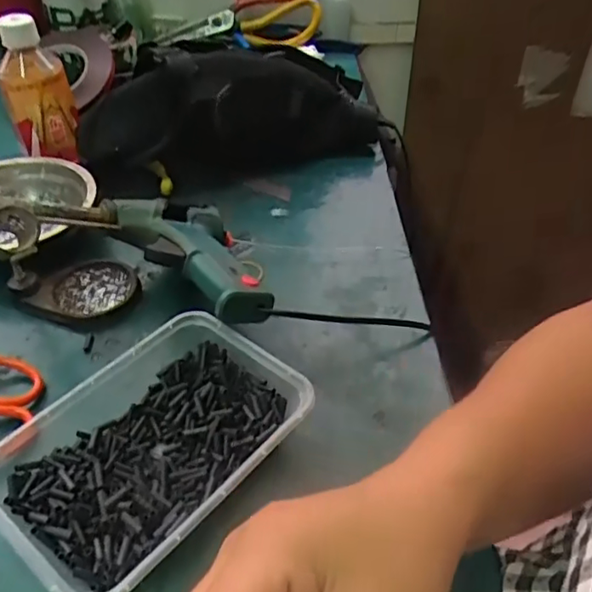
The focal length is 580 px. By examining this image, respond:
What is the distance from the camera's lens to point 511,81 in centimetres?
80.3

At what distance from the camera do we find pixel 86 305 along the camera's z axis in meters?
0.434

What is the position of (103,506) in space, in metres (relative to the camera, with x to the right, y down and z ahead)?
(-0.101, 0.111, 0.306)

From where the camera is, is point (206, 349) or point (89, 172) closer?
point (206, 349)

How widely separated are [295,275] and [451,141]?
57.9 cm

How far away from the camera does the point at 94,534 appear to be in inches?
11.70

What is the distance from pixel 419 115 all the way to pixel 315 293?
473 millimetres

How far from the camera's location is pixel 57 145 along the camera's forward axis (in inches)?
21.91

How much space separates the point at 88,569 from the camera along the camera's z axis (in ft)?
0.939

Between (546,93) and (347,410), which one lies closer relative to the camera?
(347,410)

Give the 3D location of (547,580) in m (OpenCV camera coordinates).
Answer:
(0.117, 0.133, 0.272)

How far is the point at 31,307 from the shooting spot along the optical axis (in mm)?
430

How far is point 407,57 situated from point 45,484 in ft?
2.041

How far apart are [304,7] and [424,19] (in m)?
0.152

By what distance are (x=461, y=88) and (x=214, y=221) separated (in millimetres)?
474

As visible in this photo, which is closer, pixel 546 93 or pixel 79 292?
pixel 79 292

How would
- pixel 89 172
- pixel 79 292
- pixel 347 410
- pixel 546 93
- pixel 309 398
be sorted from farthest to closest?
pixel 546 93 → pixel 89 172 → pixel 79 292 → pixel 347 410 → pixel 309 398

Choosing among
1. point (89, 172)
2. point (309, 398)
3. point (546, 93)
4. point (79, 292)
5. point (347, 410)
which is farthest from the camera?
point (546, 93)

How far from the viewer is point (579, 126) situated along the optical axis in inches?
31.45

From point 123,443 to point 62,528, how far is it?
0.192ft

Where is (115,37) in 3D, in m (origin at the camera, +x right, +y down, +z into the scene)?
(-0.208, -0.298, 0.670)

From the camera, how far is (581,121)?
78.9 cm

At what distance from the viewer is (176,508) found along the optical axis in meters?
0.302
